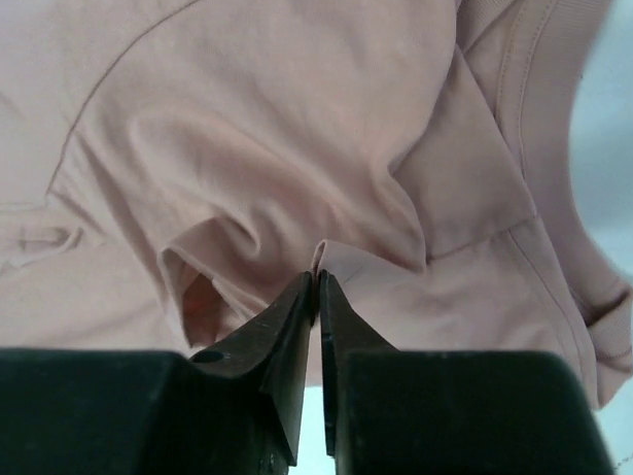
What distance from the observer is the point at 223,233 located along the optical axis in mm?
190

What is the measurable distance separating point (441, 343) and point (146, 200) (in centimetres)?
15.7

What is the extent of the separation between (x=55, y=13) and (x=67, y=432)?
0.197 m

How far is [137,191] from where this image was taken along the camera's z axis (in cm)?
19.7

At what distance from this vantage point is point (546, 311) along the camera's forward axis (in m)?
0.169

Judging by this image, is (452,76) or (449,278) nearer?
(452,76)

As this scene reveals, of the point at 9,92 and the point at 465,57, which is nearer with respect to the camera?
the point at 465,57

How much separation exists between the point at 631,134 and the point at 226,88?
0.161 m

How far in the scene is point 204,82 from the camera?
163mm

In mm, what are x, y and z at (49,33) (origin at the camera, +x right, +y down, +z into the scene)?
(-113, -87, 173)

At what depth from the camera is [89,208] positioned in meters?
0.212

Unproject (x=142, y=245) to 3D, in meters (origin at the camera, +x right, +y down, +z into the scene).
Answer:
(-0.089, 0.004, 0.210)

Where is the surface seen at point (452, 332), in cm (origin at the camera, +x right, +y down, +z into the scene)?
(6.3, 4.4, 18.5)

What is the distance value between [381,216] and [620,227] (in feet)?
0.333

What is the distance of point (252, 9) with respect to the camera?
0.149m

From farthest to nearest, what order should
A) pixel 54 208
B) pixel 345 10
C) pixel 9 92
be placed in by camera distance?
pixel 54 208 > pixel 9 92 > pixel 345 10

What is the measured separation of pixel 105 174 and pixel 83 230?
0.048m

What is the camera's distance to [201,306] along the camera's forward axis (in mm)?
210

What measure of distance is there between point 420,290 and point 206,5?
14.5 cm

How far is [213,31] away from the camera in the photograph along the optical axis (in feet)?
0.507

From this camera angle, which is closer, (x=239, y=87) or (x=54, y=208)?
(x=239, y=87)

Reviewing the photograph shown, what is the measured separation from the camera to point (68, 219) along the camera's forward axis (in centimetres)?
22.4

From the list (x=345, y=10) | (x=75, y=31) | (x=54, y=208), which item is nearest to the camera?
(x=345, y=10)
